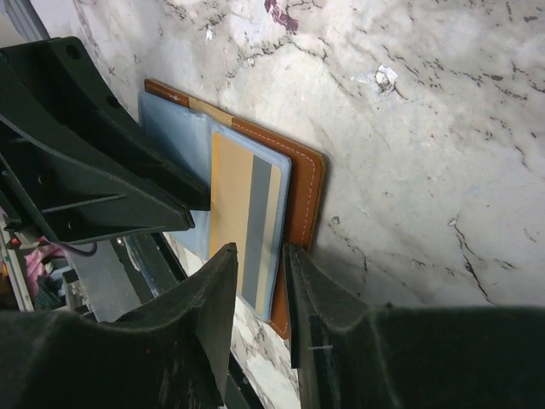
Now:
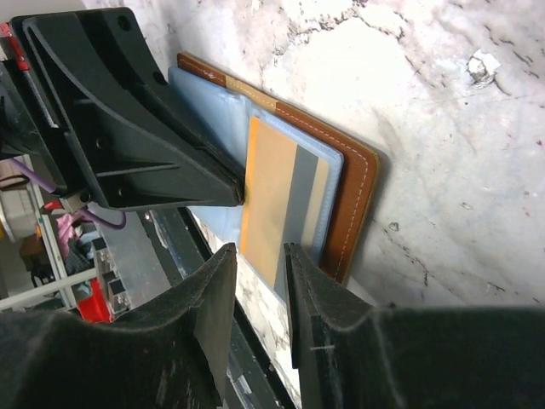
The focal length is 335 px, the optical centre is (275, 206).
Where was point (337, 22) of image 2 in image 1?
[276, 47]
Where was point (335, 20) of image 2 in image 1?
[274, 46]
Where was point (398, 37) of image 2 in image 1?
[323, 58]
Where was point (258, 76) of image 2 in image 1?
[215, 96]
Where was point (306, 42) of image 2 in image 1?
[253, 65]
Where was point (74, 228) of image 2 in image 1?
[44, 265]
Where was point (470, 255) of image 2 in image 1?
[396, 237]
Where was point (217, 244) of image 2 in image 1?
[187, 259]
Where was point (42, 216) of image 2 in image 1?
[8, 254]
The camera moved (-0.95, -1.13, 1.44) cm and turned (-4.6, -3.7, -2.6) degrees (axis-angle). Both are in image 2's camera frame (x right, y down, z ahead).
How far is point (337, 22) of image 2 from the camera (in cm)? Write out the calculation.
Match in image 1: (276, 47)
Lens distortion: small
Corrected for the turn = (276, 47) rotated by (4.6, 3.7, 2.6) degrees = (306, 13)
Shift in x = 306 - 337 = -31 px
Pixels from centre = 306 - 275 = 31 px
Depth = (focal length * move right - pixels from centre * move ahead) / shift = (335 * (-0.95) - 31 * 1.44) / (-31) = (-318.25 - 44.64) / (-31) = -362.89 / (-31) = 11.7 cm
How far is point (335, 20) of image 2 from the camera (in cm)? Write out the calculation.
Match in image 1: (274, 46)
Lens distortion: small
Corrected for the turn = (274, 46) rotated by (4.6, 3.7, 2.6) degrees = (304, 12)
Shift in x = 304 - 335 = -31 px
Pixels from centre = 304 - 275 = 29 px
Depth = (focal length * move right - pixels from centre * move ahead) / shift = (335 * (-0.95) - 29 * 1.44) / (-31) = (-318.25 - 41.76) / (-31) = -360.01 / (-31) = 11.6 cm
